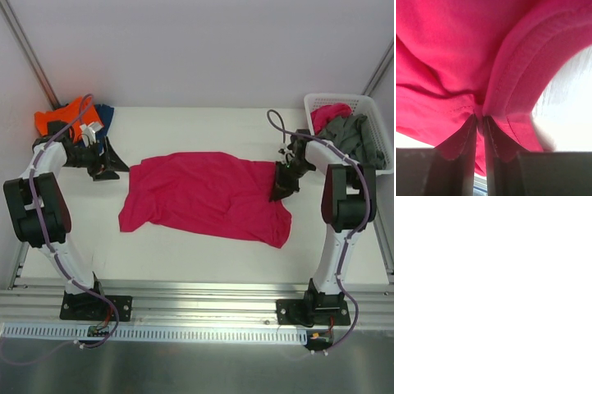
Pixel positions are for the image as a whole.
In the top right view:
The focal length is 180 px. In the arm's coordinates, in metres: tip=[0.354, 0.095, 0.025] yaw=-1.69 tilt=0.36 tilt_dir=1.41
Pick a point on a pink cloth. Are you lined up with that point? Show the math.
Pink cloth: at (480, 112)
Spot straight below the gripper: (478, 119)
Error right in the picture ≈ 0.003 m
Error up in the picture ≈ 0.012 m
Picture right, in the arm's axes = (cos(yaw), sin(yaw)) = (cos(-1.69), sin(-1.69)) = (-0.119, -0.993)
Picture up, in the arm's axes = (-sin(yaw), cos(yaw)) = (0.993, -0.119)
Move = error right × picture right + error up × picture up = 0.003 × (-0.119, -0.993) + 0.012 × (0.993, -0.119) = (0.012, -0.004) m
New position = tip + move = (0.354, 0.095) + (0.012, -0.004) = (0.366, 0.091) m
Distance to move = √(0.012² + (-0.004)²) = 0.013 m
Lined up (within 0.02 m)? 0.013 < 0.02, so yes
